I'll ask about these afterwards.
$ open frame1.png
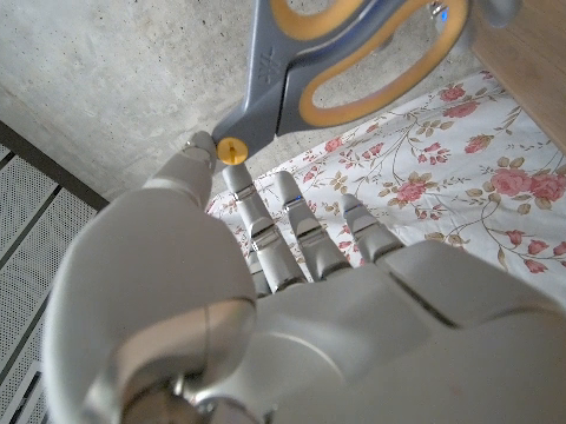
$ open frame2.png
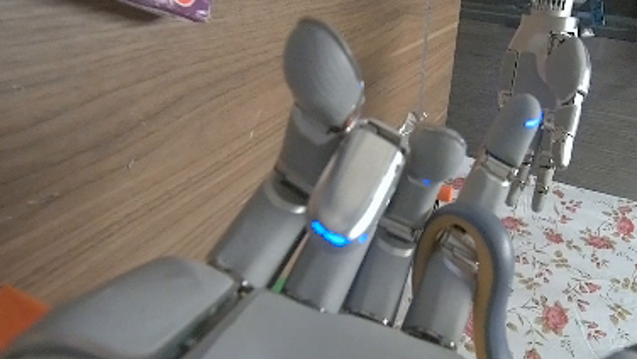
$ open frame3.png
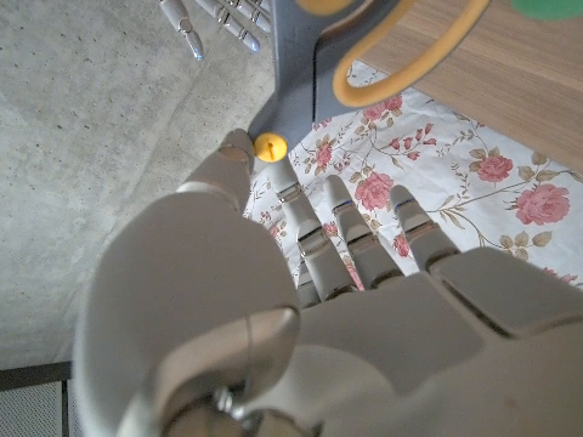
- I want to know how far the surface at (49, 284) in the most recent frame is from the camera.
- About 38 in from the camera.
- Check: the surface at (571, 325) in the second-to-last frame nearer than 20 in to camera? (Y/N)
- N
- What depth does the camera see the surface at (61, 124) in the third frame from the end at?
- About 38 in.
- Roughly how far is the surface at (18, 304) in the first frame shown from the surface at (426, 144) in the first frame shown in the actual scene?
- Somewhere around 56 in.
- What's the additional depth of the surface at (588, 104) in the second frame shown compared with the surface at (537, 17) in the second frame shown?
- 50 in more distance.
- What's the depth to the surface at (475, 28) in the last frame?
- Its depth is about 12 in.
